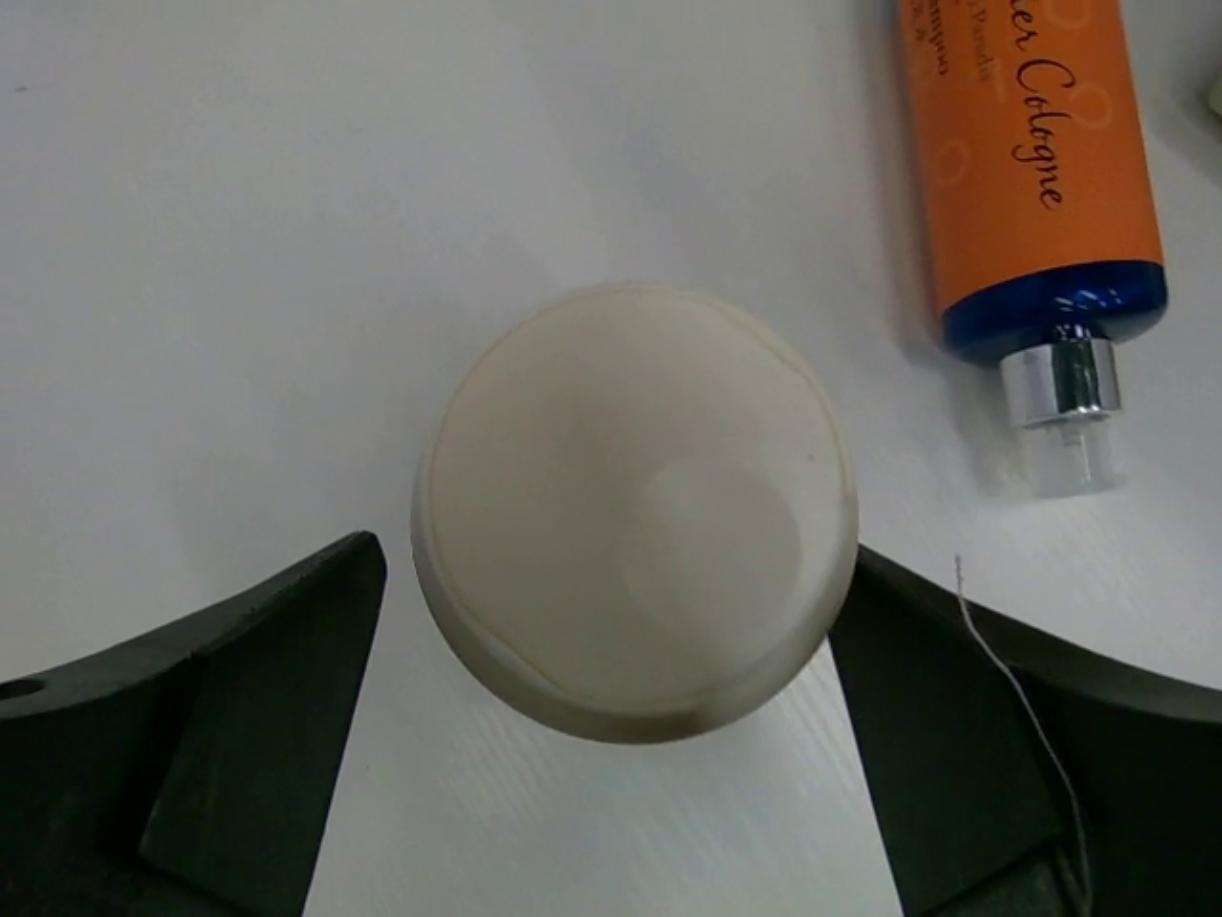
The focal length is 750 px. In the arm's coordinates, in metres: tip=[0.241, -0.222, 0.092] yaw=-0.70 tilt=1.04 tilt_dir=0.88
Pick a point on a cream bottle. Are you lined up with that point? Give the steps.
Cream bottle: pixel (634, 562)
Going straight down, the gripper lands at: (604, 562)
Gap right in the picture ≈ 0.005 m
Gap up in the picture ≈ -0.003 m
Picture right, in the arm's axes = (cos(yaw), sin(yaw)) = (cos(-0.70), sin(-0.70)) = (0.765, -0.644)
Picture up, in the arm's axes = (-sin(yaw), cos(yaw)) = (0.644, 0.765)
Move = gap right · picture right + gap up · picture up = 0.005 · (0.765, -0.644) + (-0.003) · (0.644, 0.765) = (0.002, -0.006) m
New position = tip + move = (0.241, -0.222) + (0.002, -0.006) = (0.243, -0.228) m
Distance to move = √(0.002² + (-0.006)²) = 0.006 m
Lined up (within 0.02 m)? 0.006 < 0.02, so yes
